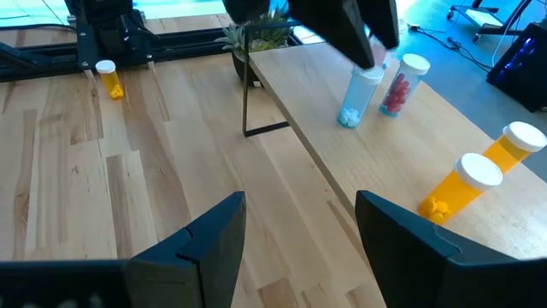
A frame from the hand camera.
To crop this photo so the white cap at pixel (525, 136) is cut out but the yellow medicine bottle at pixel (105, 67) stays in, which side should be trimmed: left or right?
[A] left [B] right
B

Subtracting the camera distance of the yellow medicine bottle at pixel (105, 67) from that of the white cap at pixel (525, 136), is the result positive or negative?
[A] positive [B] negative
B

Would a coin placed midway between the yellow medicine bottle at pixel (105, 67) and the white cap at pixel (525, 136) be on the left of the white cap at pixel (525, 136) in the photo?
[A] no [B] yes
B

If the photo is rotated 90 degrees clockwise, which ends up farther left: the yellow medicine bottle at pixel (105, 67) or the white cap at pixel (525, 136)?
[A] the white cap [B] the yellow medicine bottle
A

